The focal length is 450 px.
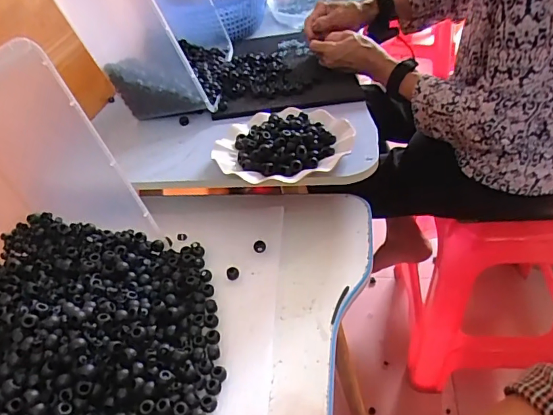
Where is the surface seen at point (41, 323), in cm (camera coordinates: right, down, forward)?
(-23.0, 11.3, 44.4)

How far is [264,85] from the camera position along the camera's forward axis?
0.787m

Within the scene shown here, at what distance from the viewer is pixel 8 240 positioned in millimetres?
536

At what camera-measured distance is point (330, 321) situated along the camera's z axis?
50.0cm

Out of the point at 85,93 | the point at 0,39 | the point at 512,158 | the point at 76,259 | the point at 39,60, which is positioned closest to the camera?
the point at 39,60

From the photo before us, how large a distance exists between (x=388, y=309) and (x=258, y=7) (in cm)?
88.8

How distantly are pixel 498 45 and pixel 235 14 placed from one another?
0.584 metres

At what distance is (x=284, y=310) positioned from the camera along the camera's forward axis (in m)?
0.518

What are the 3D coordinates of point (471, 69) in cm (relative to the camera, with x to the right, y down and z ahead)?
(30.1, -21.2, 69.5)

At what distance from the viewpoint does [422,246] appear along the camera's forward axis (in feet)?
3.528

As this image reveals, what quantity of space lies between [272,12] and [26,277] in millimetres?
835

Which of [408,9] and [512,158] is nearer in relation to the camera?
[512,158]

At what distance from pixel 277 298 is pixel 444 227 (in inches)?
17.29

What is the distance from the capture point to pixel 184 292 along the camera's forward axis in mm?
522

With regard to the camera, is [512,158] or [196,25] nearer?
[512,158]

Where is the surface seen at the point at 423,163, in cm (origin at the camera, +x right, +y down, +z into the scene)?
(26.1, -7.7, 79.9)

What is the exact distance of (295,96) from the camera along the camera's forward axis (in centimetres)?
76.7

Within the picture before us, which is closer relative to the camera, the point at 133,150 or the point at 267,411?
the point at 267,411

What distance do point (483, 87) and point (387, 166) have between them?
0.240m

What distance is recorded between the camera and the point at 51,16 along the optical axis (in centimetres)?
69.7

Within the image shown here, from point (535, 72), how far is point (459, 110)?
108 mm

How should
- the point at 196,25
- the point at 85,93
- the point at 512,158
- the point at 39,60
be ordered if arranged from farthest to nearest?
the point at 196,25 → the point at 85,93 → the point at 512,158 → the point at 39,60

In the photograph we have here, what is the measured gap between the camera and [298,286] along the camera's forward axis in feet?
1.763
